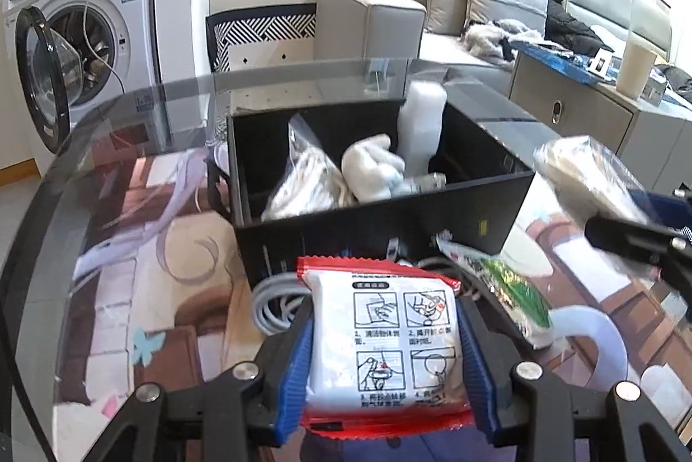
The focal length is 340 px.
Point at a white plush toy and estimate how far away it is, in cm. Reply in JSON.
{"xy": [374, 168], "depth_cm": 22.6}
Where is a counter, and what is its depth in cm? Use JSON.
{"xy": [128, 281], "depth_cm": 18.4}
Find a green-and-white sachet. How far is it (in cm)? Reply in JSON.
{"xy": [509, 298], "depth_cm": 17.6}
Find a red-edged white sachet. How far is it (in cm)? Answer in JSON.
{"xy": [387, 337], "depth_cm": 10.3}
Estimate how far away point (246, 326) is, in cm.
18.1
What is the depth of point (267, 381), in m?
0.073
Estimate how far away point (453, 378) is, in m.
0.100
